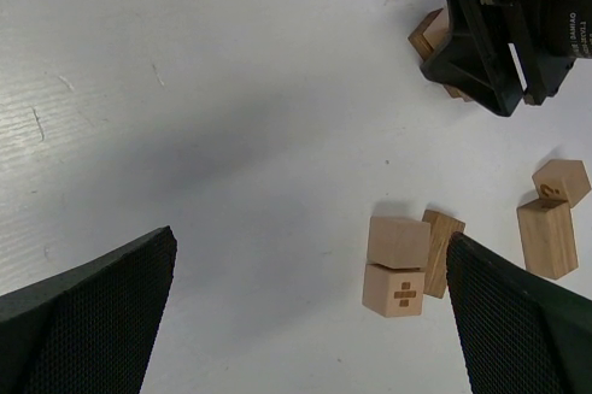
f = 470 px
In a per-half count of items, which half's total, right or left, does the block near (546, 224) not add to? Answer: left
Using column numbers that increase to the right, is the column of the small cube near (393, 293) the smaller number compared with the block near (546, 224)? Answer: yes
Where would you grab the plain cube near (562, 180), its left or right side, to pull it in toward the middle of the image? Answer: left
Would the small cube near (393, 293) have to move rightward in the picture to reach its centre? Answer: no
After rotating the image 180 degrees, would the block near (546, 224) be shown lower than the small cube near (393, 293)? Answer: yes
